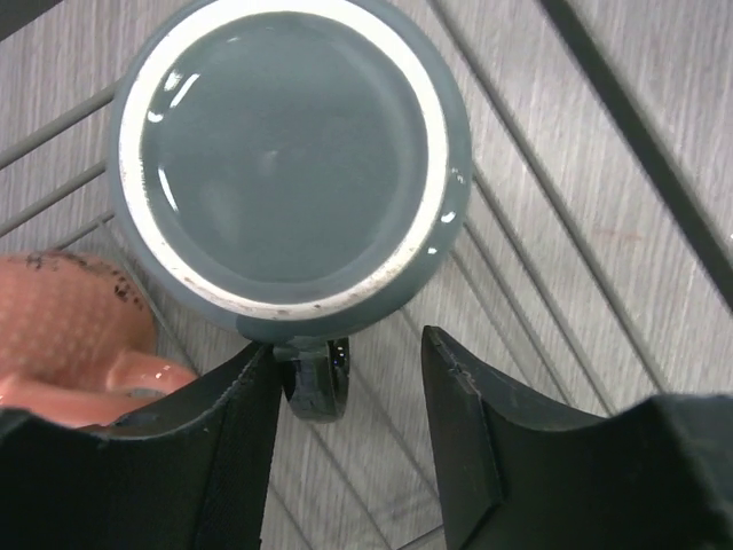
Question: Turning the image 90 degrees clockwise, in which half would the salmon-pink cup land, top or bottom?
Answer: Top

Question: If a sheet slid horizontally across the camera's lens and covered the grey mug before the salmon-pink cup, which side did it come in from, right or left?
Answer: Right

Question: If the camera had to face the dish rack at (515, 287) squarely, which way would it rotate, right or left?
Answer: Right

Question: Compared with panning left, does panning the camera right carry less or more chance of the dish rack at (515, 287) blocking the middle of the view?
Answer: More

